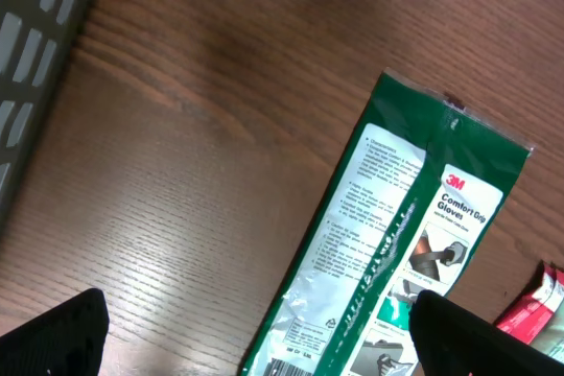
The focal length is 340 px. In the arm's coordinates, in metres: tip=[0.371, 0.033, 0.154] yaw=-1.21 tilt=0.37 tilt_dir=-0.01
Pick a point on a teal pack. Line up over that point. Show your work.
Teal pack: pixel (424, 178)
Going straight down, the gripper lands at: (224, 210)
Error right in the picture ~ 0.150 m
Error up in the picture ~ 0.026 m
Picture right, in the arm's axes = (cos(yaw), sin(yaw)) = (cos(-1.21), sin(-1.21)) = (0.353, -0.936)
Picture up, in the arm's axes = (-sin(yaw), cos(yaw)) = (0.936, 0.353)
Move = error right * picture right + error up * picture up = 0.150 * (0.353, -0.936) + 0.026 * (0.936, 0.353) = (0.077, -0.131) m
Target = tip + move = (0.371, 0.033) + (0.077, -0.131) = (0.448, -0.098) m
Length of the move = sqrt(0.077**2 + (-0.131)**2) = 0.152 m
Lined up to begin with (within 0.02 m)? 0.152 >= 0.02, so no
